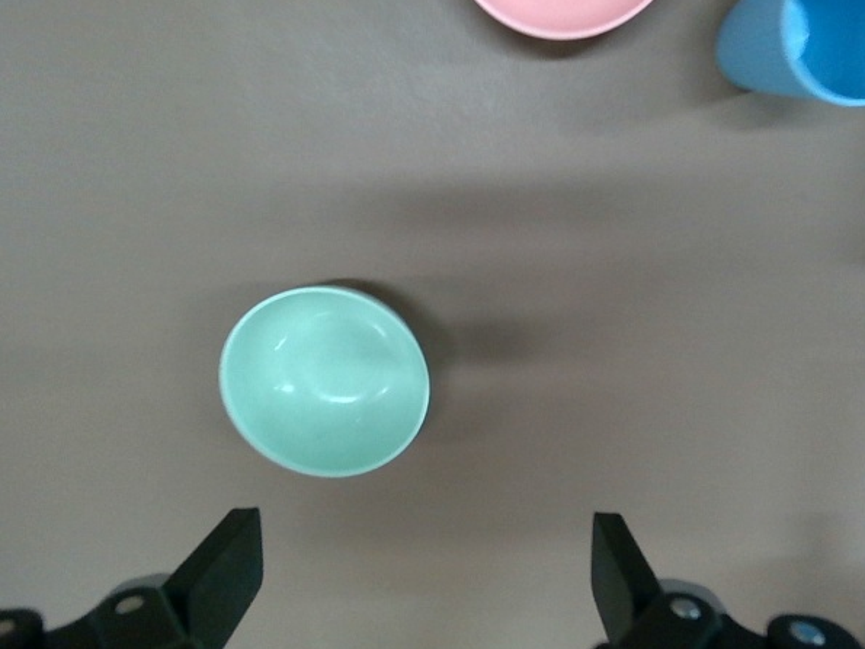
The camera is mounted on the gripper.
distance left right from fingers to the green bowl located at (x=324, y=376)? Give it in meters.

Left 0.092 meters

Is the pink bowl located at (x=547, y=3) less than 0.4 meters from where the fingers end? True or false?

True

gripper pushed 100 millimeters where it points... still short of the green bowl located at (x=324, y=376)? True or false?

True

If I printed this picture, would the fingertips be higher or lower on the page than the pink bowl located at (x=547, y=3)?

Lower

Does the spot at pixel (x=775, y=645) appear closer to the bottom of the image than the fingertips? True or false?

True

